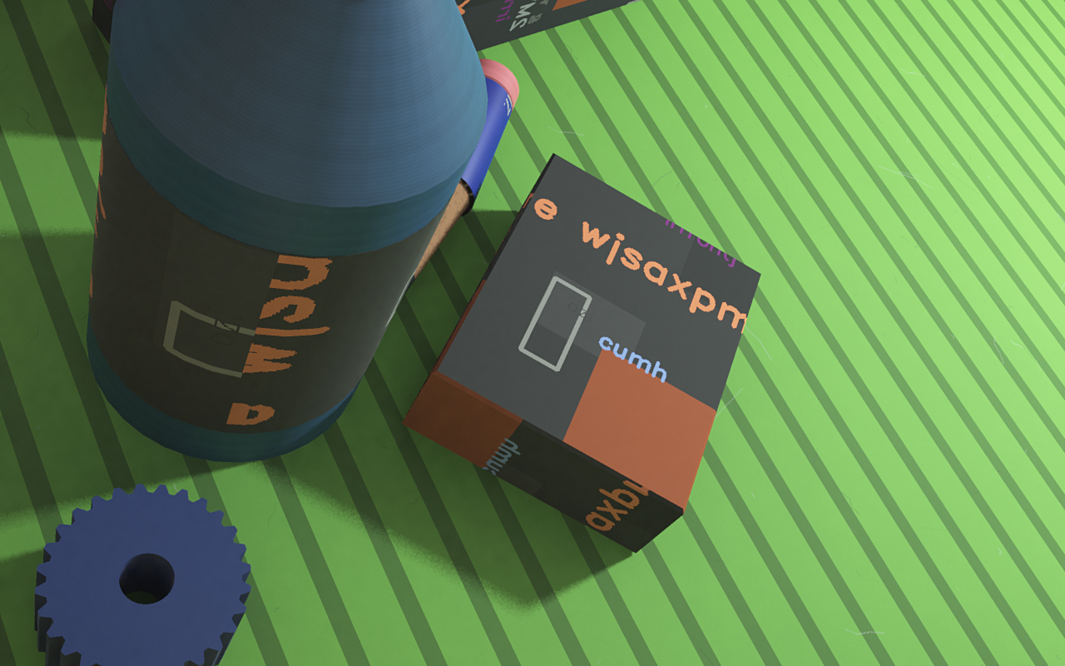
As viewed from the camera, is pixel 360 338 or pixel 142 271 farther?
pixel 360 338

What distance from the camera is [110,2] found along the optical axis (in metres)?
0.28

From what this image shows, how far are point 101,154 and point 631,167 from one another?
185 mm

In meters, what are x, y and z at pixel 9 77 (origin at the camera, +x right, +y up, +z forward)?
(-0.132, 0.065, 0.279)

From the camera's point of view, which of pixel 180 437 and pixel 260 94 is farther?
pixel 180 437

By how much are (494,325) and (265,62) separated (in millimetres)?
109

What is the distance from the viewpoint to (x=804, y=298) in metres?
0.34

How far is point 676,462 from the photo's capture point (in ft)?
0.85

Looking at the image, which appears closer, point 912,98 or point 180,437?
point 180,437

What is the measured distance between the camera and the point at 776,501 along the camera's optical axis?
298 mm

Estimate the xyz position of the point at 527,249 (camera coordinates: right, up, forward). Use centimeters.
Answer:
(-0.1, 2.1, 27.6)

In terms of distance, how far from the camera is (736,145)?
0.37 metres

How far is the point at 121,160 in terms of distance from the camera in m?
0.18

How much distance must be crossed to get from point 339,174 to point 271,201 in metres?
0.01

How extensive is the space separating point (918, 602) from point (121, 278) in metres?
0.22

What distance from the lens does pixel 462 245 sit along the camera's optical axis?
0.30 m

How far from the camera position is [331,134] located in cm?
16.8

